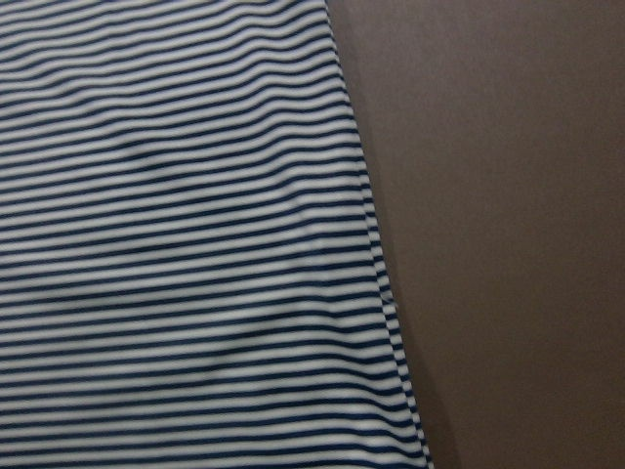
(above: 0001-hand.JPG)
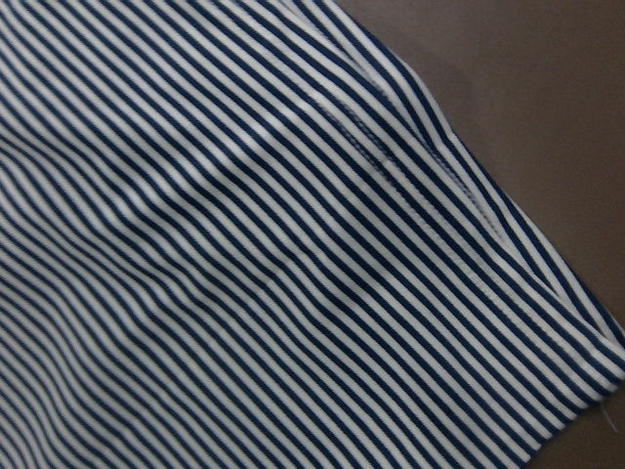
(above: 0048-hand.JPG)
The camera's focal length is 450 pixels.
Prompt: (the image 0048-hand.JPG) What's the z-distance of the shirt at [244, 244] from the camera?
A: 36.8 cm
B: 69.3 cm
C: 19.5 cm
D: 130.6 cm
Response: C

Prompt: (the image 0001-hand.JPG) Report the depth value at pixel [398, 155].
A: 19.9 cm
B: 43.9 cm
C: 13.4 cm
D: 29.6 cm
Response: A

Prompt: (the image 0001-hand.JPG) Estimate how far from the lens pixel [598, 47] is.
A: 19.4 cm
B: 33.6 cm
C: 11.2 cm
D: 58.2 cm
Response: A

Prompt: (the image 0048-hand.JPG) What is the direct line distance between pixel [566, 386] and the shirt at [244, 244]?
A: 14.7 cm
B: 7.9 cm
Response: A

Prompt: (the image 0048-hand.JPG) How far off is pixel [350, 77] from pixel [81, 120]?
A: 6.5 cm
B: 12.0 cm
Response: B

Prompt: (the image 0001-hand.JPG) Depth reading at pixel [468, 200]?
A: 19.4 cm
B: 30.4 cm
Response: A

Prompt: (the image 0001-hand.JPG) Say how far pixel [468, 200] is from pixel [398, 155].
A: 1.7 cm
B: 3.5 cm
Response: B

